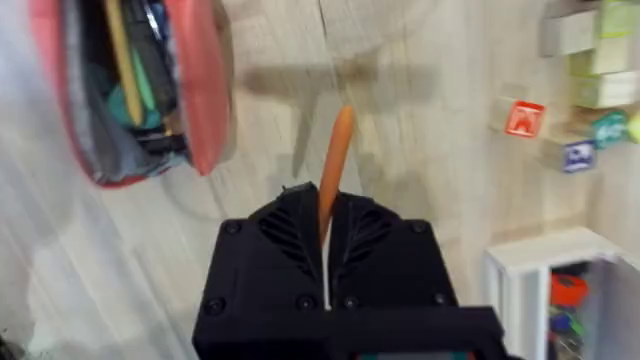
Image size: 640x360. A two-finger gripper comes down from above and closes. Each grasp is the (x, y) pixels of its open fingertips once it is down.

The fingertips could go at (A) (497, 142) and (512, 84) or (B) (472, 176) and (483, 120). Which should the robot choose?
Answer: A

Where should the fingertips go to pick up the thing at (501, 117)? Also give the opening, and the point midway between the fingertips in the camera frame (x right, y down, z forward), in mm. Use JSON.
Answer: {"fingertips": [[502, 142], [514, 84]], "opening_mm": 53, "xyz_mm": [168, -56, 335]}

